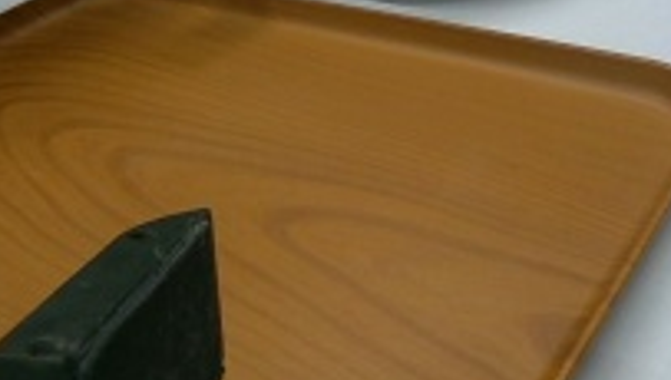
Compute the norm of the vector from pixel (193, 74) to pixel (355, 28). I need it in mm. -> About 78 millimetres apart.
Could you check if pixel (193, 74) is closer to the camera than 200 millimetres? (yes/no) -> No.
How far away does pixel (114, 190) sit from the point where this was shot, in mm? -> Looks like 282 millimetres.
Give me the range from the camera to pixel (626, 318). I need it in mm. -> About 184 millimetres.
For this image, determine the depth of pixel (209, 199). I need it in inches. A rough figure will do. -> About 10 inches.
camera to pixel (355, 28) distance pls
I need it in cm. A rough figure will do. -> I'd estimate 34 centimetres.
